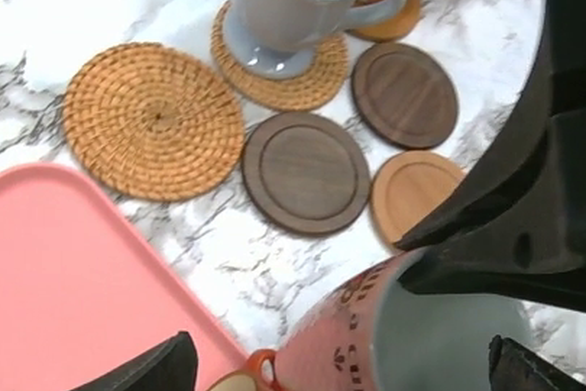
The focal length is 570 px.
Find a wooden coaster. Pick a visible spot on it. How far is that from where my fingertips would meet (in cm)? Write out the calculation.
Where the fingertips would meet: pixel (341, 352), depth ≈ 14.9 cm
Wooden coaster: pixel (306, 168), depth ≈ 38.2 cm
Ahead = object depth − fingertip depth = 38.2 − 14.9 = 23.3 cm
Right of the fingertips ≈ -3.4 cm
Down from the fingertips ≈ -9.4 cm
Total distance = √(ahead² + right² + down²) = √(23.3² + (-3.4)² + (-9.4)²) = 25.4 cm
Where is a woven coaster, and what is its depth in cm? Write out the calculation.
Pixel: (154, 128)
Edge pixels: (66, 92), (239, 154)
Span in the image = √((239 − 66)² + (154 − 92)²) = 184 px
True span ≈ 10.7 cm
Depth = focal length × true span ÷ span in the image = 570 × 10.7 ÷ 184 = 33.1 cm
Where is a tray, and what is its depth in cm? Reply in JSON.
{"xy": [29, 267], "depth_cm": 30.7}
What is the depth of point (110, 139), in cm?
33.8
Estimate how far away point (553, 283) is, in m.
0.156
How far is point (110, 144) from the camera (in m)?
0.337
